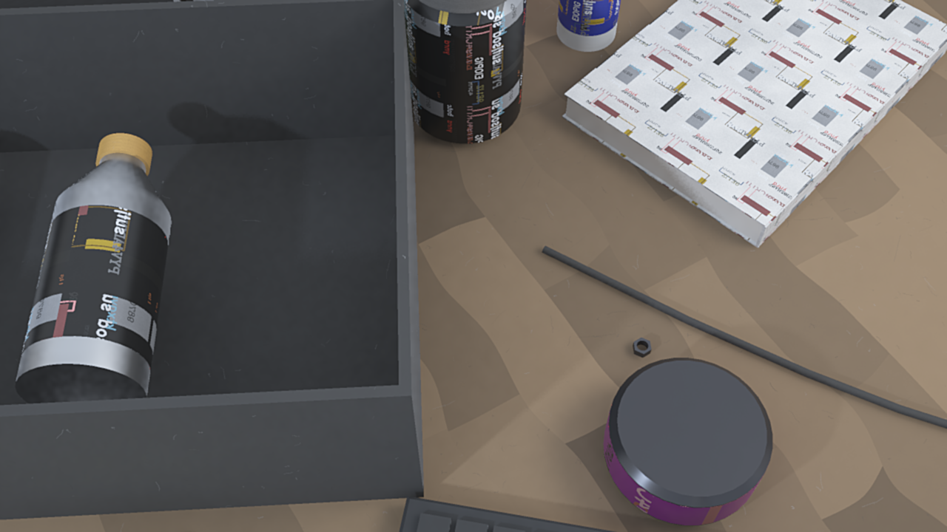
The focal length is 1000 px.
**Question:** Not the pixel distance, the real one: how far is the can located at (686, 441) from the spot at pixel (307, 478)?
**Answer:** I get 0.194 m.

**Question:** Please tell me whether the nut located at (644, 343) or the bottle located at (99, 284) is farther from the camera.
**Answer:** It would be the nut.

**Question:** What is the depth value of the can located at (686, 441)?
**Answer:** Depth: 0.514 m.

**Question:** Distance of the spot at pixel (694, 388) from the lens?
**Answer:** About 0.531 m.

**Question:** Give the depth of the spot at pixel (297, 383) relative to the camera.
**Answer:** 0.569 m, roughly.

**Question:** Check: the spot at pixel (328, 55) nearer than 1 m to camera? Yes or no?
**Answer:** yes

